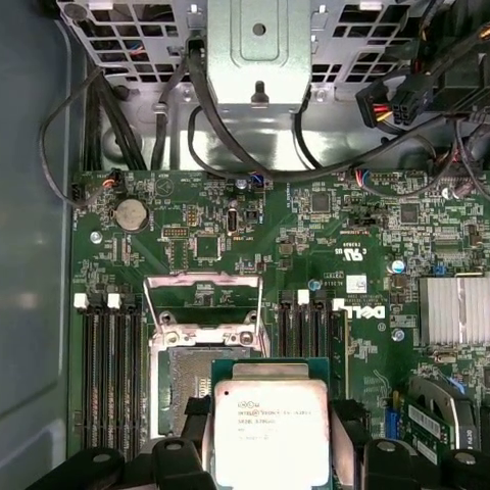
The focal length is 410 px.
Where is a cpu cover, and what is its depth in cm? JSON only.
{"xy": [207, 279], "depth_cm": 25.9}
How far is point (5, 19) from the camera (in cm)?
19.0
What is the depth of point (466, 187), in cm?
25.8
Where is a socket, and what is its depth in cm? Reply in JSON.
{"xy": [185, 358], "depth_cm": 25.5}
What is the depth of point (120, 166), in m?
0.282
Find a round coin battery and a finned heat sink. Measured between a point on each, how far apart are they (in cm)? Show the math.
Round coin battery: at (129, 213), depth ~ 25.8 cm
Finned heat sink: at (458, 308), depth ~ 24.8 cm
Difference in the image plane ~ 21.5 cm
Depth difference = 25.8 - 24.8 = 1.0 cm
Distance = sqrt(difference in the image plane**2 + depth difference**2) = sqrt(21.5**2 + 1.0**2) = 21.5 cm
